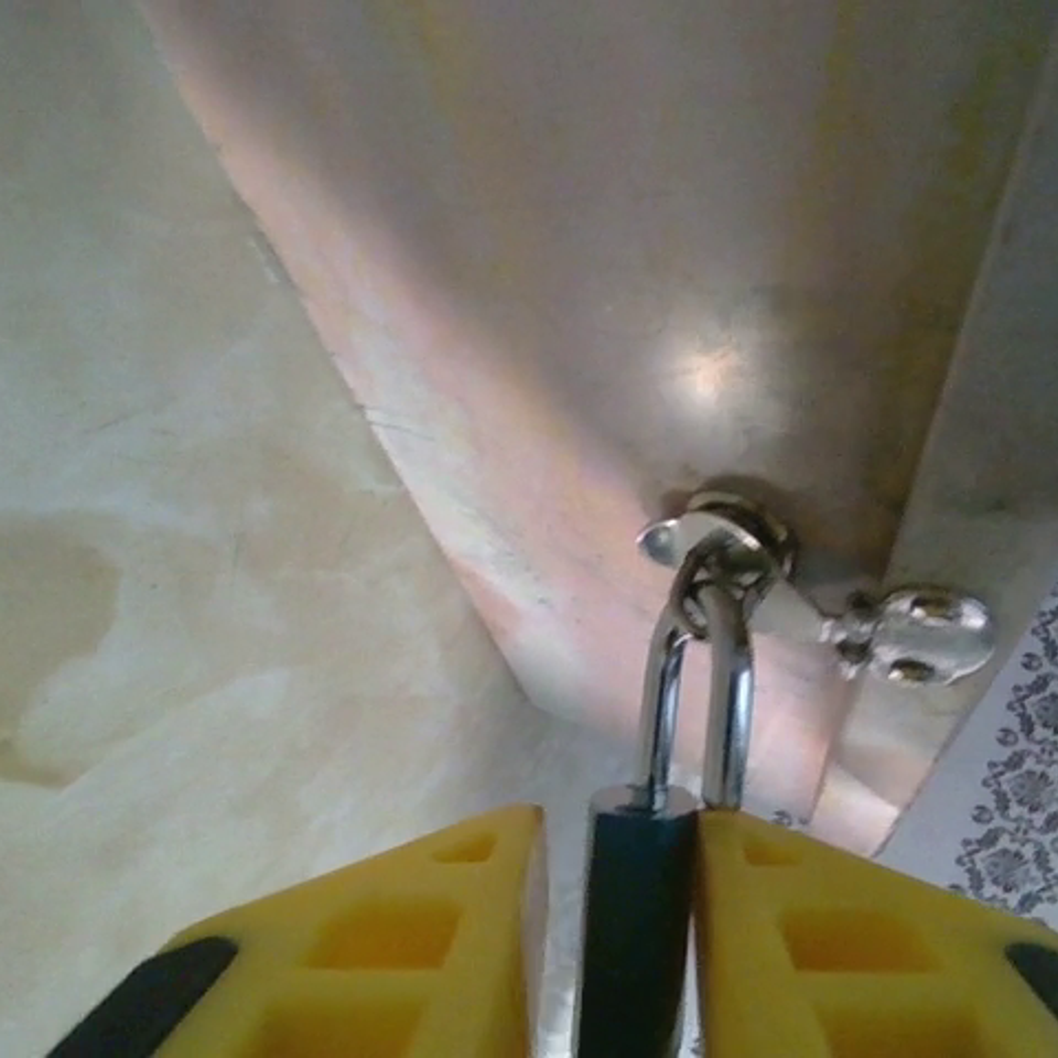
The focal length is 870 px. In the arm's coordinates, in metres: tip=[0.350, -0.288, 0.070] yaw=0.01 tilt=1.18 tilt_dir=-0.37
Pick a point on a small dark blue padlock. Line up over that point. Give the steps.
Small dark blue padlock: pixel (635, 951)
Spot straight below the gripper: (229, 680)
Error right in the picture ~ -0.010 m, after correcting for the viewing angle (in raw pixels, the point is right of the landing spot)
Error up in the picture ~ 0.001 m
Picture right, in the arm's axes = (cos(yaw), sin(yaw)) = (cos(0.01), sin(0.01)) = (1.000, 0.010)
Picture up, in the arm's axes = (-sin(yaw), cos(yaw)) = (-0.010, 1.000)
Move = error right * picture right + error up * picture up = -0.010 * (1.000, 0.010) + 0.001 * (-0.010, 1.000) = (-0.010, 0.001) m
New position = tip + move = (0.350, -0.288) + (-0.010, 0.001) = (0.340, -0.287) m
Distance to move = sqrt((-0.010)**2 + 0.001**2) = 0.010 m
Lined up already (within 0.02 m)? 0.010 < 0.02, so yes
